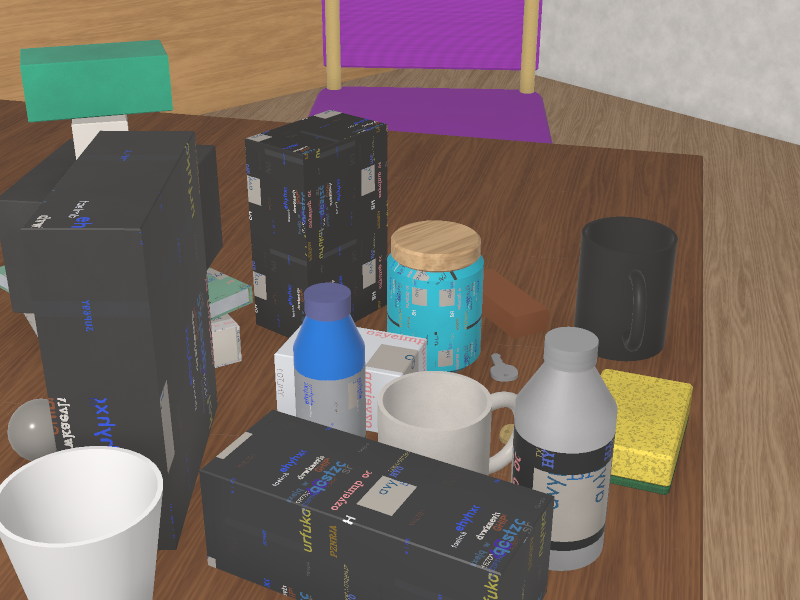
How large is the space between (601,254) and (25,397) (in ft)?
1.49

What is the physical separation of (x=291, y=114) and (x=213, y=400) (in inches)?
112.40

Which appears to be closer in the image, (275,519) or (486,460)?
(275,519)

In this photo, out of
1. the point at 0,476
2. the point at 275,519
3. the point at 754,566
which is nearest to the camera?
the point at 275,519

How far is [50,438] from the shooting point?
73.2 centimetres

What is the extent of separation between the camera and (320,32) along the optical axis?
377.4 cm

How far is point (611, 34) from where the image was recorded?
3700mm

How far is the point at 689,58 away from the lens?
350.0 centimetres

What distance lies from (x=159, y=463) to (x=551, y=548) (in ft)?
0.77

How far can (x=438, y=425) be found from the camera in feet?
2.35

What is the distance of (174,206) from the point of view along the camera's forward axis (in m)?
0.66

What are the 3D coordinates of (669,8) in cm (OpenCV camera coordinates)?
(86.0, -93.1, 350.0)

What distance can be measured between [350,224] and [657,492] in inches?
13.01

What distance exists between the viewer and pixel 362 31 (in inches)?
83.40

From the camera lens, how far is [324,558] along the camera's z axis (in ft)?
1.99

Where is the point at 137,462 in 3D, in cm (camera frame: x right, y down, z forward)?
(-14.9, 9.2, 62.2)

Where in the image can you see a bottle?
(330, 362)
